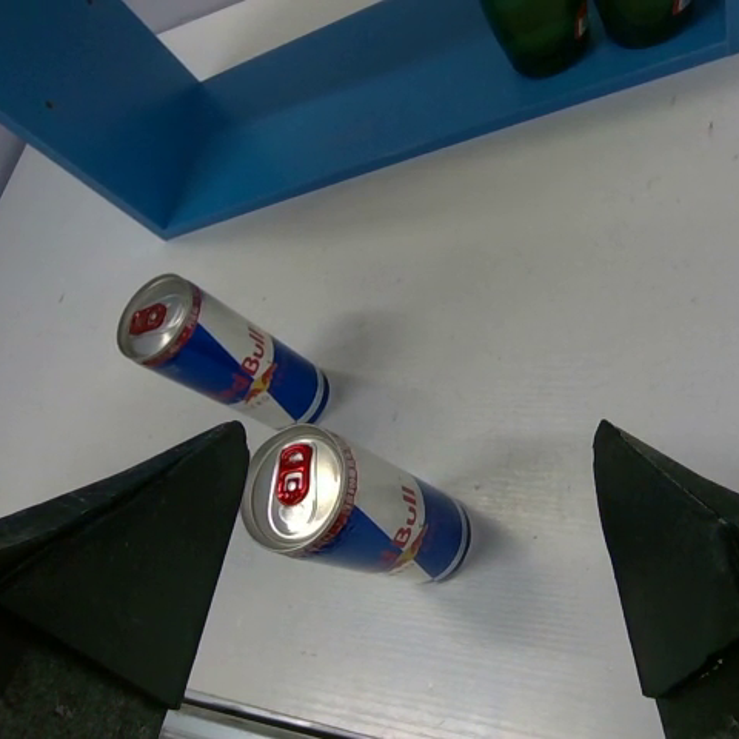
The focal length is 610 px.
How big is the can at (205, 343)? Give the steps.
Actual span ≈ 13.9 cm
Edge pixels: (127, 304), (327, 403)
Span in the image = sqrt((327 - 127)^2 + (403 - 304)^2) = 223 px
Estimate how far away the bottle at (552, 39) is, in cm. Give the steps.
Actual span ≈ 6.4 cm
Edge pixels: (498, 39), (588, 39)
Span in the image = 588 - 498 = 90 px
Depth = focal length * actual span / span in the image = 610 * 6.4 / 90 = 43.4 cm
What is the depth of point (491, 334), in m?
0.39
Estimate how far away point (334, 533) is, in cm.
23.0
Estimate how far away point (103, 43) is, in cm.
52.9
